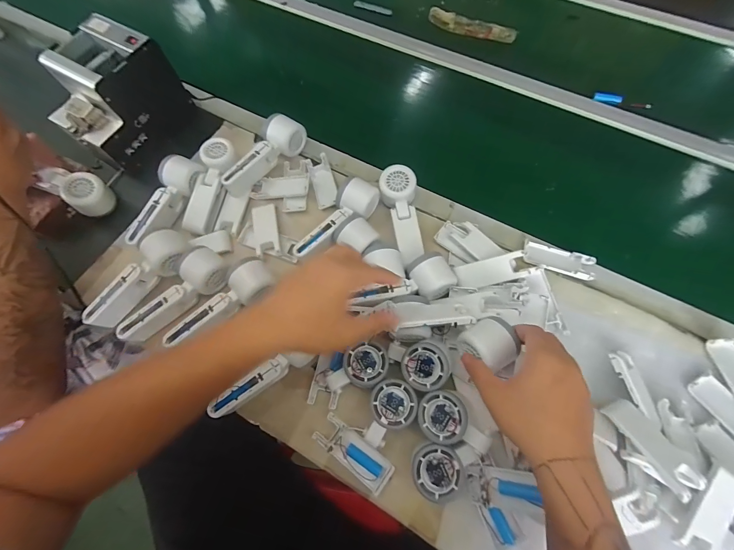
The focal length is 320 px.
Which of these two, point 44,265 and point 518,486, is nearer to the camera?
point 518,486

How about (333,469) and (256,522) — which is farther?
(256,522)

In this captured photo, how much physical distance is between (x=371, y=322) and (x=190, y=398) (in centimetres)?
18.3

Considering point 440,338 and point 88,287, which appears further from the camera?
point 88,287

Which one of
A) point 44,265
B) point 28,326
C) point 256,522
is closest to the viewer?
point 28,326

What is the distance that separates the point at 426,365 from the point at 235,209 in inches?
15.87

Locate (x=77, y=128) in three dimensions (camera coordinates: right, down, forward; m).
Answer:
(-0.469, -0.237, 0.516)

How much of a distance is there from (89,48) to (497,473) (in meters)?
0.861

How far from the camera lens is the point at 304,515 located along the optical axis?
0.488 metres

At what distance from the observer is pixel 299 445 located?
0.417 meters

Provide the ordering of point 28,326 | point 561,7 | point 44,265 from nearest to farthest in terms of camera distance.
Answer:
point 28,326, point 44,265, point 561,7

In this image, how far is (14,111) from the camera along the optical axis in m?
0.779

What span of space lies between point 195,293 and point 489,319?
0.408m

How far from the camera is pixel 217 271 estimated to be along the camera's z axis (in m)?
0.465

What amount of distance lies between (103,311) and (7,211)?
15.6cm

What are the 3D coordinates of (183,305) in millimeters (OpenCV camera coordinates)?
(-267, 44, 461)

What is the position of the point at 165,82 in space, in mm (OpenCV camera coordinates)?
(-344, -329, 543)

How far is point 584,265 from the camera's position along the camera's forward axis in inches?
18.81

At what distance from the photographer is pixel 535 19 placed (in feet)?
2.515

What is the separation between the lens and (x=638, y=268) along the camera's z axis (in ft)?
2.463

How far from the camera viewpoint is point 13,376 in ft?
1.203

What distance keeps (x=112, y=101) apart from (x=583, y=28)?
1.024 meters

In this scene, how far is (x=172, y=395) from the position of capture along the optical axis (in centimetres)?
28.2
